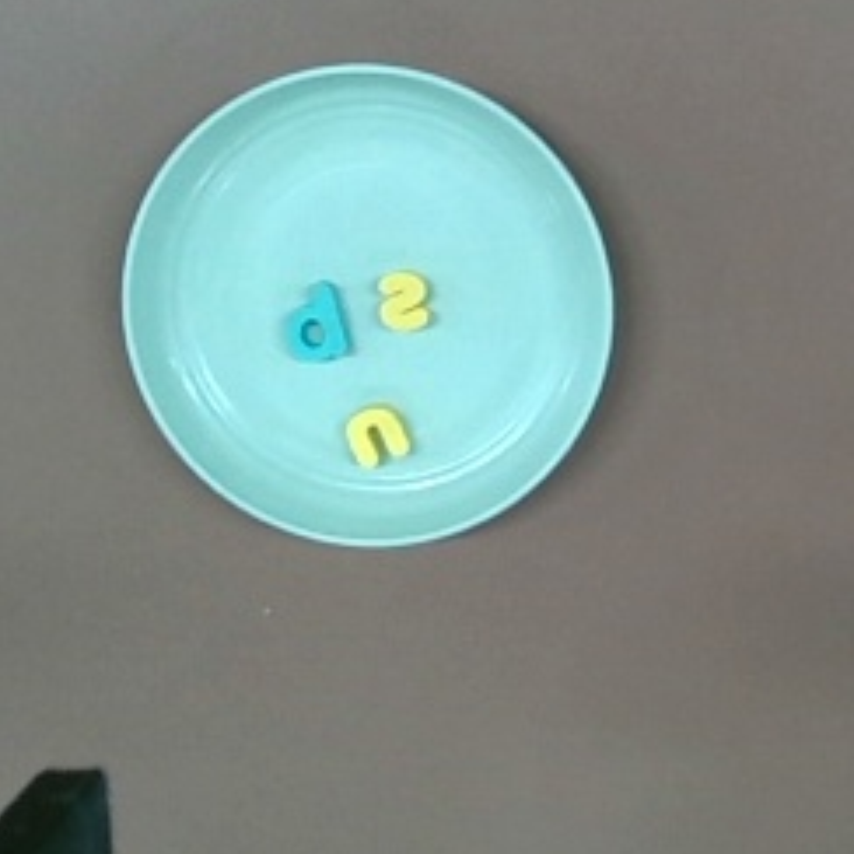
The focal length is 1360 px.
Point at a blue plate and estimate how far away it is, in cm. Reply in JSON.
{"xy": [334, 180], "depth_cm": 55.6}
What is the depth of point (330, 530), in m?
0.57
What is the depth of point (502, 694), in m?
0.61
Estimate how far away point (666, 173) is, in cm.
56.4
